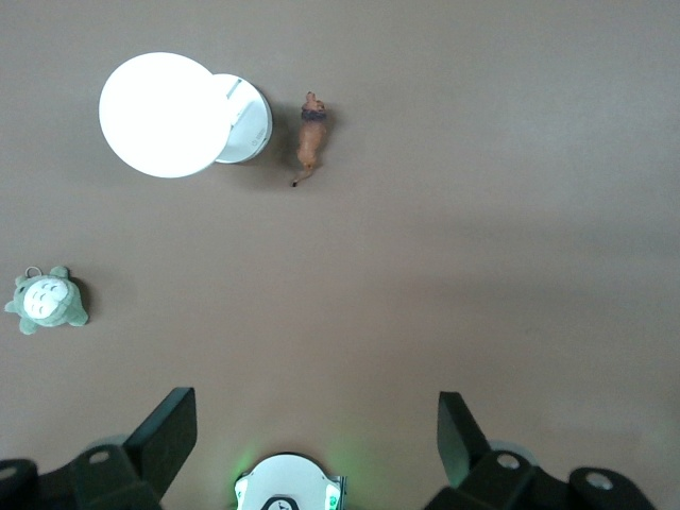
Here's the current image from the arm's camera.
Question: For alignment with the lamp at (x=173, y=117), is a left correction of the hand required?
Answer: Yes.

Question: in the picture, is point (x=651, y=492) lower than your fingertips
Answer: Yes.

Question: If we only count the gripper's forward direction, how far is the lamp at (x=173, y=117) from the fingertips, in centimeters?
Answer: Around 24 centimeters.

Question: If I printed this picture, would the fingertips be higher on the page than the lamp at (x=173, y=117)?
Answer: No.

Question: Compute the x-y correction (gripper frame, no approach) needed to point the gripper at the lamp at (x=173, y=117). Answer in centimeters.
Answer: 15 centimeters to the left / 18 centimeters up.

